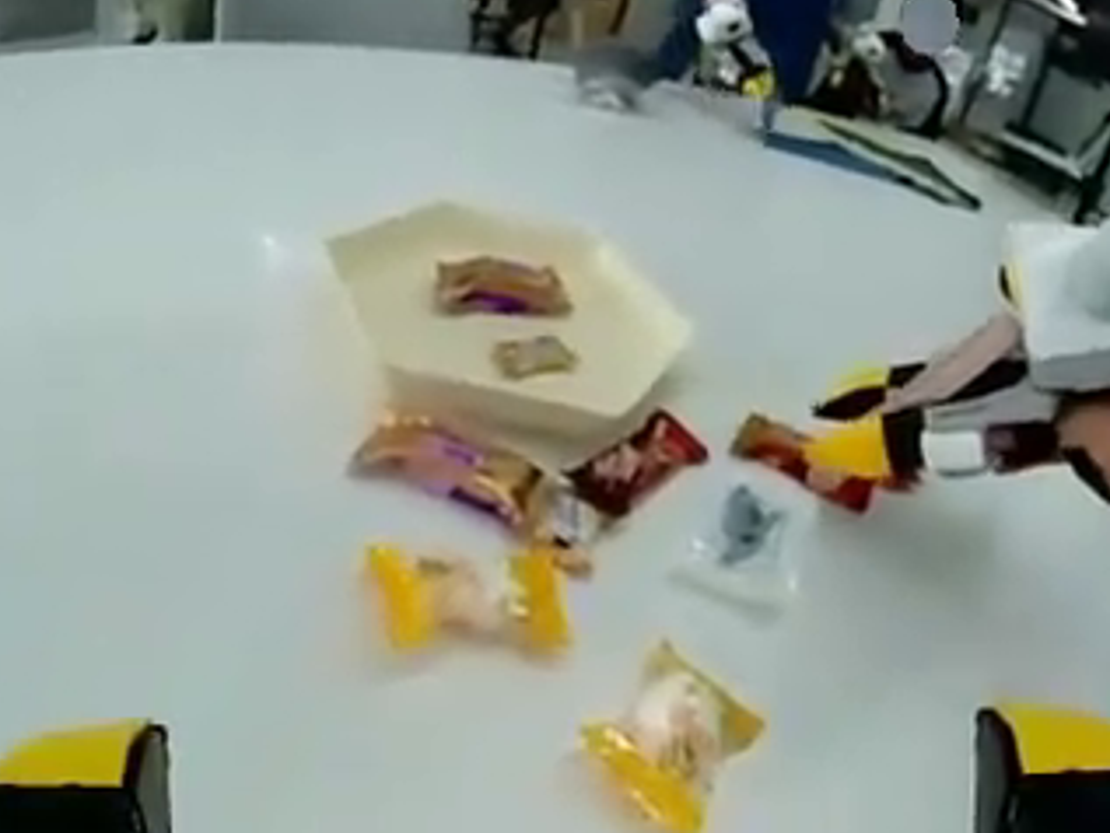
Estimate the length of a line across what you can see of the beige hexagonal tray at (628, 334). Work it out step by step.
Actual span ≈ 19.5 cm
Opposite edges: (343, 285), (678, 358)
Span in the image = √((678 - 343)² + (358 - 285)²) = 343 px
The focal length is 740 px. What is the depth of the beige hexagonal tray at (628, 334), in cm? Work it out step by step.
Distance from the camera = focal length · actual span / span in the image = 740 · 19.5 / 343 = 42.1 cm
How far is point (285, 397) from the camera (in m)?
0.340
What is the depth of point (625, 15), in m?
4.326
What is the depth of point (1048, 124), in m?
4.642
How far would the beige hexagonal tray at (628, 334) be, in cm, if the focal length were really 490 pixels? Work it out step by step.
Distance from the camera = focal length · actual span / span in the image = 490 · 19.5 / 343 = 27.9 cm
